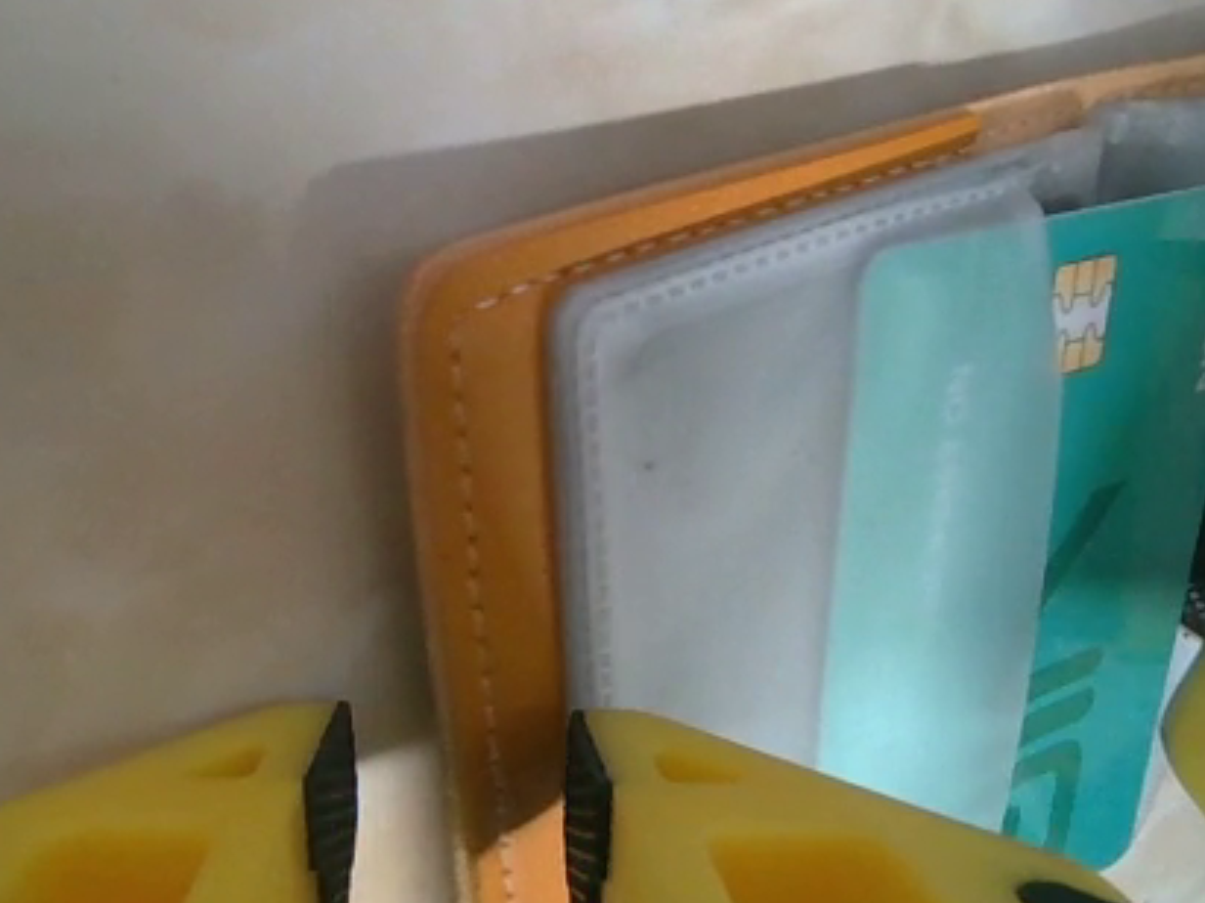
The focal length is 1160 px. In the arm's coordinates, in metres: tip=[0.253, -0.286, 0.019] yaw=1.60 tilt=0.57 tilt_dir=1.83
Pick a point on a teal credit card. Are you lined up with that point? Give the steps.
Teal credit card: pixel (1153, 274)
Where the gripper would land: (462, 762)
Error right in the image ~ 0.070 m
Error up in the image ~ 0.033 m
Image right, in the arm's axes = (cos(yaw), sin(yaw)) = (cos(1.60), sin(1.60)) = (-0.029, 1.000)
Image up, in the arm's axes = (-sin(yaw), cos(yaw)) = (-1.000, -0.029)
Move = error right * image right + error up * image up = 0.070 * (-0.029, 1.000) + 0.033 * (-1.000, -0.029) = (-0.035, 0.069) m
Target = tip + move = (0.253, -0.286) + (-0.035, 0.069) = (0.218, -0.217) m
Distance to move = sqrt((-0.035)**2 + 0.069**2) = 0.077 m
Lined up (within 0.02 m)? 0.077 >= 0.02, so no
